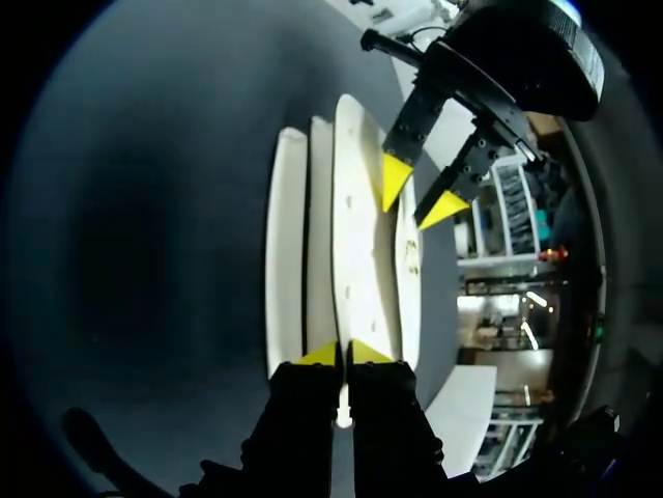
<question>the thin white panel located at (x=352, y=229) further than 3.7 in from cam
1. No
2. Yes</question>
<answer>2</answer>
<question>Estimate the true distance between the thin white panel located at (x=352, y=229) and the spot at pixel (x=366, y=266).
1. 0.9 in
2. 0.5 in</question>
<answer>1</answer>
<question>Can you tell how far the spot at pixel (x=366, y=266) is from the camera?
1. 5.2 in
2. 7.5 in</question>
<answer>1</answer>
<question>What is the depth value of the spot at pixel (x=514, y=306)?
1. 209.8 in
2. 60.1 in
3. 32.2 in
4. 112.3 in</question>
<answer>4</answer>
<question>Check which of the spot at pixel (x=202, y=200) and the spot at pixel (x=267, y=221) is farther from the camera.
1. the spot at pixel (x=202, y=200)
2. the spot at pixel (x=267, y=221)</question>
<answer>2</answer>
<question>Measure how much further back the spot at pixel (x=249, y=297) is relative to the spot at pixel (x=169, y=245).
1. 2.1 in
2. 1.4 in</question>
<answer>2</answer>
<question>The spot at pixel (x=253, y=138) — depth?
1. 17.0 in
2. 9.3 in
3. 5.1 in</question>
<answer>3</answer>
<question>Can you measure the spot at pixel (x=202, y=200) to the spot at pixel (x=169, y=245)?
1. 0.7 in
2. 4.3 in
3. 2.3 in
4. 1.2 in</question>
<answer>4</answer>
